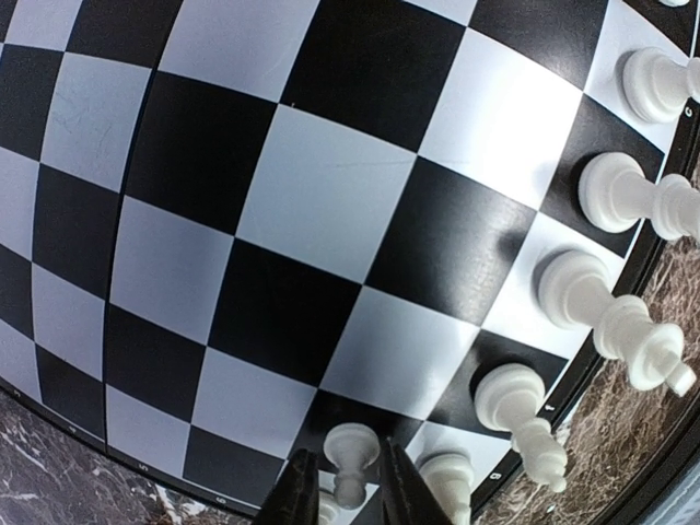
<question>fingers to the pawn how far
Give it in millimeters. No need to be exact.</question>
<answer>3 millimeters.</answer>
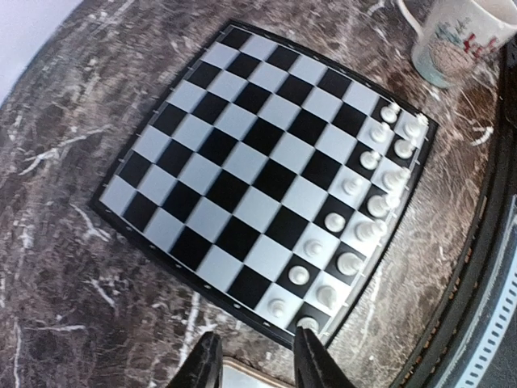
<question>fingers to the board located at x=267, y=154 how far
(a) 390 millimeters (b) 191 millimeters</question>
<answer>b</answer>
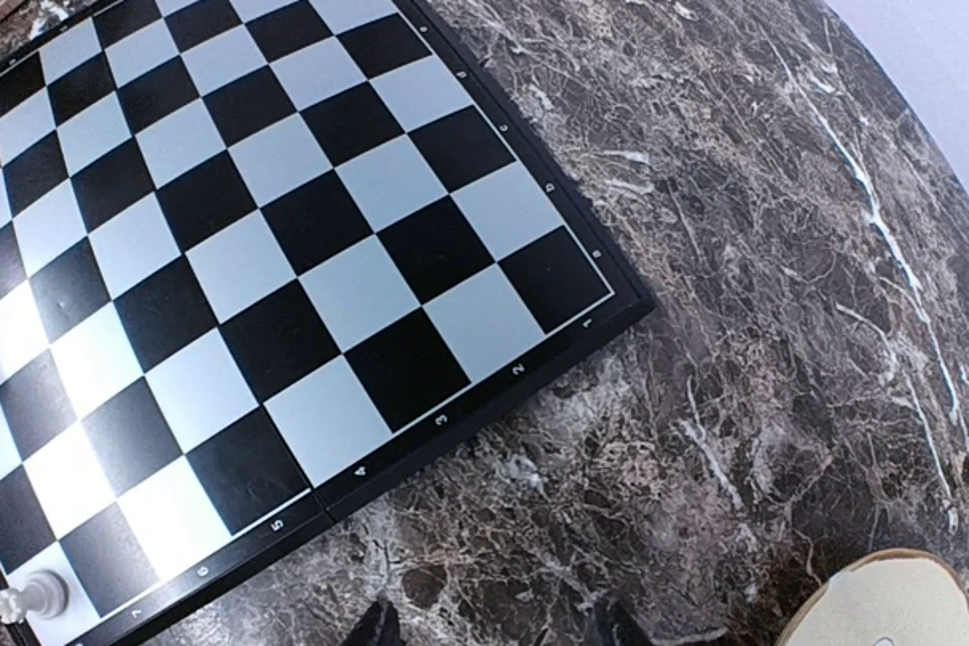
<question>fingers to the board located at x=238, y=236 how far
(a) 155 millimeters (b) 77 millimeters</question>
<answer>a</answer>
